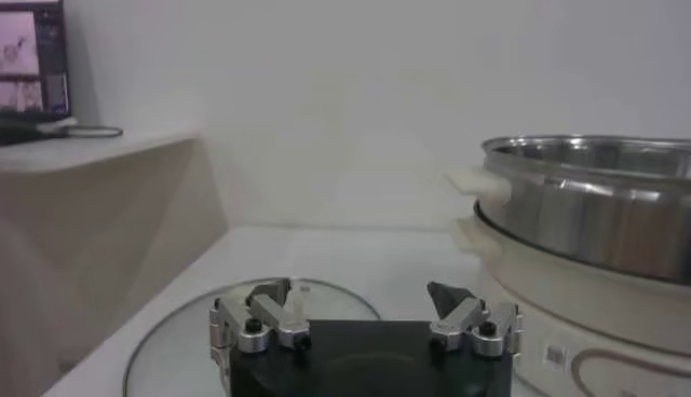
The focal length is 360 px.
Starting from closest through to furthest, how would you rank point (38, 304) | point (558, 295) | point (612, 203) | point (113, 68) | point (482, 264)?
point (612, 203) < point (558, 295) < point (482, 264) < point (113, 68) < point (38, 304)

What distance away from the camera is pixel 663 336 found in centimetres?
25.6

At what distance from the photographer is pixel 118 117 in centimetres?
74.9

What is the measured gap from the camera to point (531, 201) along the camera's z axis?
0.306m

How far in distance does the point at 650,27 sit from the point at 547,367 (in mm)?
597

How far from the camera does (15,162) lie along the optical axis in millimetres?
411

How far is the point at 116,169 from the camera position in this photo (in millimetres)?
780

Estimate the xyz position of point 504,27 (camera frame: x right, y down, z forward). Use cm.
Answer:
(27.4, -30.0, 61.4)

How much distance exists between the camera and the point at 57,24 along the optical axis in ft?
2.222

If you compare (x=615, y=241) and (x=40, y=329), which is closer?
(x=615, y=241)

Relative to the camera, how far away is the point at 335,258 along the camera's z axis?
0.620 metres

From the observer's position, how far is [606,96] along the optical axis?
619 mm

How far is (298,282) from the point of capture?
21.59 inches

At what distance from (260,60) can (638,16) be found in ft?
2.149

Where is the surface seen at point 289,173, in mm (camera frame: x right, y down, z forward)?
(-118, -56, 736)

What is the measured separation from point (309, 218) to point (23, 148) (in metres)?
0.469

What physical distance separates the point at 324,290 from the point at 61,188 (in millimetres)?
707

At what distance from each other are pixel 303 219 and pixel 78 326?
2.312 ft

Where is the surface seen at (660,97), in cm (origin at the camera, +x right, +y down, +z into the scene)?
(53.8, -17.6, 60.4)

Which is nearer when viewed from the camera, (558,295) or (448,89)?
(558,295)

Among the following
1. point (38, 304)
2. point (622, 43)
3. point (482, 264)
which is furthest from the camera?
point (38, 304)

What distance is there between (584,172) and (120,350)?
50.4 cm
